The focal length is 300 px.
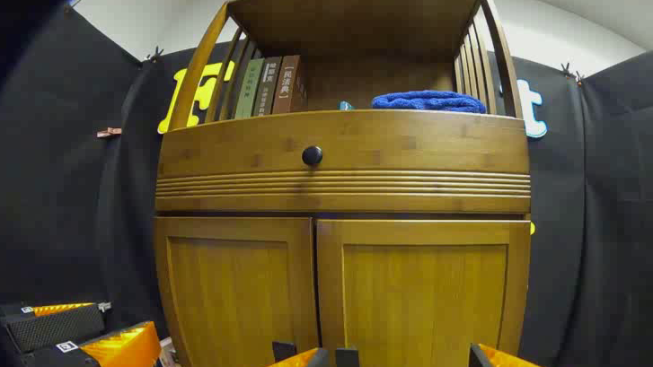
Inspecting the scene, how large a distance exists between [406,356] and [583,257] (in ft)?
3.364

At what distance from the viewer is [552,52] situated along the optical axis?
0.955 metres

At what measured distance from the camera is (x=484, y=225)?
0.306m

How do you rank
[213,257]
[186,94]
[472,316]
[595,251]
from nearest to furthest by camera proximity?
[472,316], [213,257], [186,94], [595,251]

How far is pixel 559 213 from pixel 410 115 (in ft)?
2.973

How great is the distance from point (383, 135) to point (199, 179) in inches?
10.51

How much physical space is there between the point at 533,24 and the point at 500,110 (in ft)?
2.600

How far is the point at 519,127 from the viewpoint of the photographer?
1.068ft

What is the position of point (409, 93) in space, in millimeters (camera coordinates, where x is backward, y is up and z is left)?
(-462, 180, -133)

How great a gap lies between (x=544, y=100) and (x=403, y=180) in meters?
1.049

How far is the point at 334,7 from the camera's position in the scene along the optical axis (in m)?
0.604

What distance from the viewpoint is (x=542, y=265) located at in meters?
0.792

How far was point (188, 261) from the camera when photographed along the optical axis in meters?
0.373

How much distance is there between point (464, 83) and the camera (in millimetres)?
667

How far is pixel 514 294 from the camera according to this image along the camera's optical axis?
28.3 centimetres

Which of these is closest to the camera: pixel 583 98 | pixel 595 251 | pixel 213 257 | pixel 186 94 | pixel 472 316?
pixel 472 316

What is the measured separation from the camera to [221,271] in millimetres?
361

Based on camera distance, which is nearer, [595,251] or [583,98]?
[595,251]

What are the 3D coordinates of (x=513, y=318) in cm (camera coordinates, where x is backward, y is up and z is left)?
(-27.7, -20.0, -23.8)

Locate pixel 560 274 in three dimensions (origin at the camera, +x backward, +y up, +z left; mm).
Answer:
(-774, -376, -877)

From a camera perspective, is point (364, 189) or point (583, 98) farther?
point (583, 98)

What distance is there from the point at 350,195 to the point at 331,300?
150 millimetres
